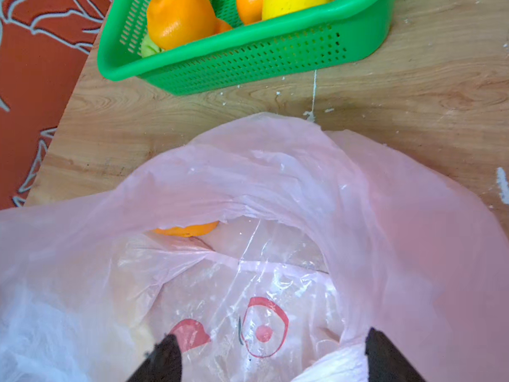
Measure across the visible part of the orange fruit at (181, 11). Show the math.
Real span ~ 6.9 cm
Opposite edges: (147, 23), (209, 2)
Apparent span = sqrt((209 - 147)**2 + (23 - 2)**2) = 65 px
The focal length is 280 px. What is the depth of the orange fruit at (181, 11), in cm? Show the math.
Distance = focal length * real span / apparent span = 280 * 6.9 / 65 = 29.7 cm
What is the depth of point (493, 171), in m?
0.211
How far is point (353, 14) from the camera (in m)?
0.222
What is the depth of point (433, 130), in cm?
23.9
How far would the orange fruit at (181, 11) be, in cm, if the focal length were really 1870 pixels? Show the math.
Distance = focal length * real span / apparent span = 1870 * 6.9 / 65 = 198.5 cm
